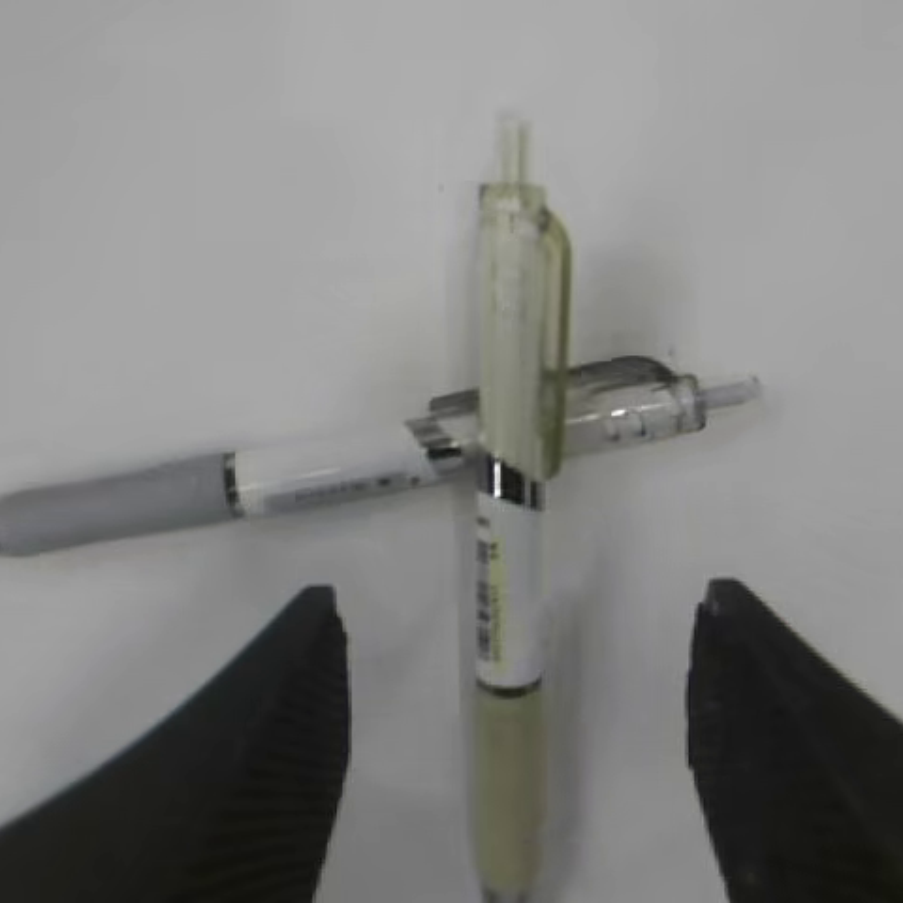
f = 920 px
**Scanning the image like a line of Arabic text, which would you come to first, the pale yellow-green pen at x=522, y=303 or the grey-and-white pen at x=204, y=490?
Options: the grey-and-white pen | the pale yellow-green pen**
the pale yellow-green pen

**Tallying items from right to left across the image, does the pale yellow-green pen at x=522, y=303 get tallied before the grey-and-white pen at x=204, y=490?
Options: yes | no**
yes

